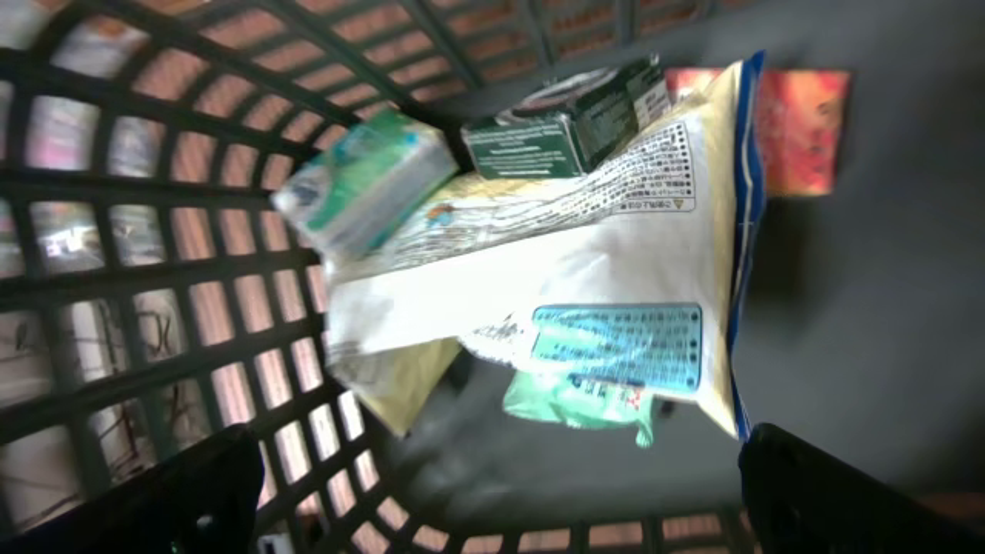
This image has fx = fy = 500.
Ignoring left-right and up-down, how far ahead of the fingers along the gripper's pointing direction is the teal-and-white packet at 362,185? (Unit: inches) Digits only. 5.6
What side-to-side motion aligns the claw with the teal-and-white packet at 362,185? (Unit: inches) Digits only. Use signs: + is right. -2.3
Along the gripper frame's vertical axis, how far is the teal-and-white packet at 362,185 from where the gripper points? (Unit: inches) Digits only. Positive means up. 0.5
